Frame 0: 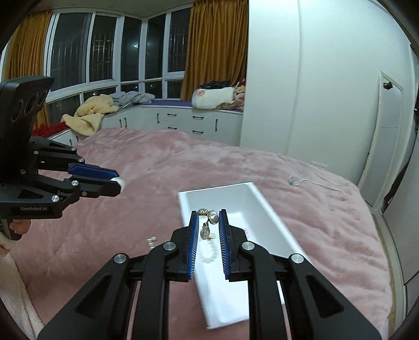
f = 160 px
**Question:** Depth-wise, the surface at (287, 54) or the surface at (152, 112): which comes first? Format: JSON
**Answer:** {"result": "surface at (287, 54)"}

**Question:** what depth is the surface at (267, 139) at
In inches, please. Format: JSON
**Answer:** {"result_in": 47.9}

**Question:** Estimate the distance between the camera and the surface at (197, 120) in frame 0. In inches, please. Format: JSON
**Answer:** {"result_in": 67.8}

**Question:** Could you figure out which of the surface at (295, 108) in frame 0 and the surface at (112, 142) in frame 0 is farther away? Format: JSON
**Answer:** {"result": "surface at (295, 108) in frame 0"}

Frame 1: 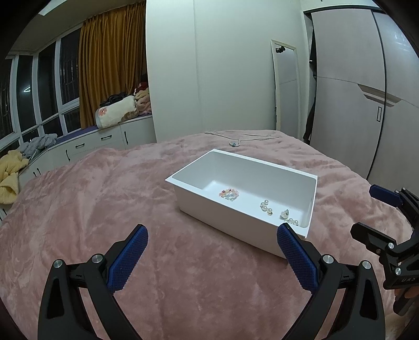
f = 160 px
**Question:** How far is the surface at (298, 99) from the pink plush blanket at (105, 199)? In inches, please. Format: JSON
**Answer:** {"result_in": 78.3}

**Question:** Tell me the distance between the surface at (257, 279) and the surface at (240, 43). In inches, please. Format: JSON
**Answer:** {"result_in": 64.9}

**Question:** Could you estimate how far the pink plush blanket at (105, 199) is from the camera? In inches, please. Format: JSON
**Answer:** {"result_in": 15.4}

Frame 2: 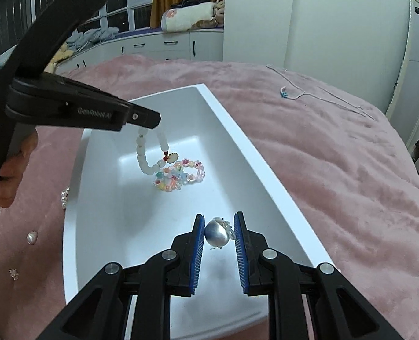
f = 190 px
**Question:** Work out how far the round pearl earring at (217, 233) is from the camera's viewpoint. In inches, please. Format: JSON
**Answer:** {"result_in": 4.3}

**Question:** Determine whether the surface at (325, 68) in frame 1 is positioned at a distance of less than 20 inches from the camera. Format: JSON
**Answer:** {"result": false}

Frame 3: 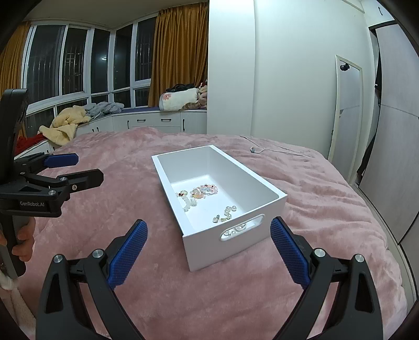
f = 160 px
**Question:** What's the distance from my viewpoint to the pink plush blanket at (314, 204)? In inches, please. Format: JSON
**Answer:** {"result_in": 13.7}

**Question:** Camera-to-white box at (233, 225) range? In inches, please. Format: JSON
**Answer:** {"result_in": 8.7}

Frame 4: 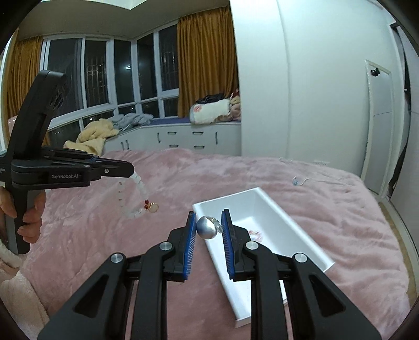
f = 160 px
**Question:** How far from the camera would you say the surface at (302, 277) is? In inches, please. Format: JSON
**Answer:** {"result_in": 1.9}

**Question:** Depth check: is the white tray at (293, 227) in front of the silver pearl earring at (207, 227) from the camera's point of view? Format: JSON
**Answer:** {"result": false}

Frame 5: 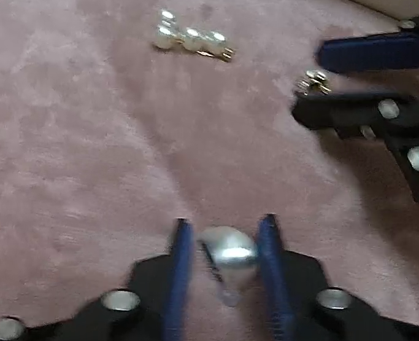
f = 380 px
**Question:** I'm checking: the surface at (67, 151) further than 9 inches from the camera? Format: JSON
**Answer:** {"result": false}

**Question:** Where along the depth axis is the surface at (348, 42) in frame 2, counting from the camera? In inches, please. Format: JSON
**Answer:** {"result_in": 27.2}

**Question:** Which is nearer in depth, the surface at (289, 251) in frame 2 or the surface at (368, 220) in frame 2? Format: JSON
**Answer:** {"result": "surface at (289, 251) in frame 2"}

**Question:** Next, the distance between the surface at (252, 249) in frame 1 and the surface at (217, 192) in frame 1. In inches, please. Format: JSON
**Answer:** {"result_in": 7.9}

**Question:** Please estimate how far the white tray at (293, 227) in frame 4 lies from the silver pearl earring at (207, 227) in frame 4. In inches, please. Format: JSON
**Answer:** {"result_in": 10.1}

